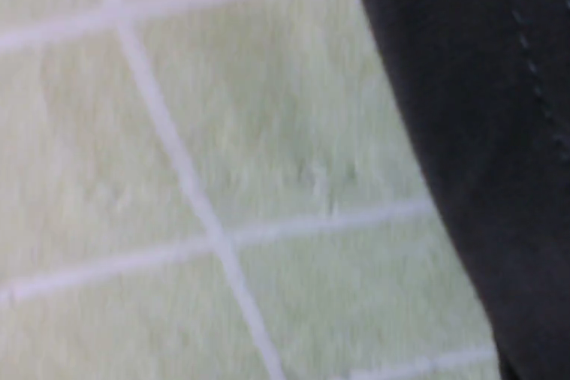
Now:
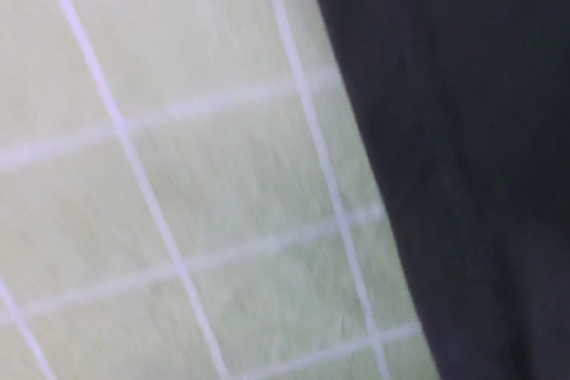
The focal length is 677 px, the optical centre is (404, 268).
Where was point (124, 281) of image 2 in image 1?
out of view
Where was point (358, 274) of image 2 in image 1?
out of view
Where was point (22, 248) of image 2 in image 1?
out of view
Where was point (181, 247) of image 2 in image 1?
out of view
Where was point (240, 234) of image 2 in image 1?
out of view
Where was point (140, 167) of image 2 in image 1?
out of view
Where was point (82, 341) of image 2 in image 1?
out of view
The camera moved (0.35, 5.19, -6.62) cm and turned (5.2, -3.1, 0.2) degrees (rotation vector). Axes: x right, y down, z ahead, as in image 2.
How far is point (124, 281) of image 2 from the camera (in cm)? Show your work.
Same point in image 1: out of view, so can't triangulate
Estimated depth ≈ 19.4 cm
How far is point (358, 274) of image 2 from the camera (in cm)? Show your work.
Same point in image 1: out of view, so can't triangulate
Estimated depth ≈ 20.4 cm
